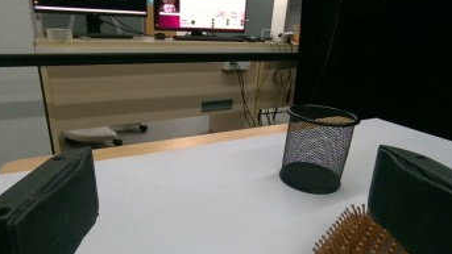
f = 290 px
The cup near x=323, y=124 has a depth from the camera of 34 cm.
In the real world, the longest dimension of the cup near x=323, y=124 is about 12 cm.
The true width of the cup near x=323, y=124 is 8 cm.
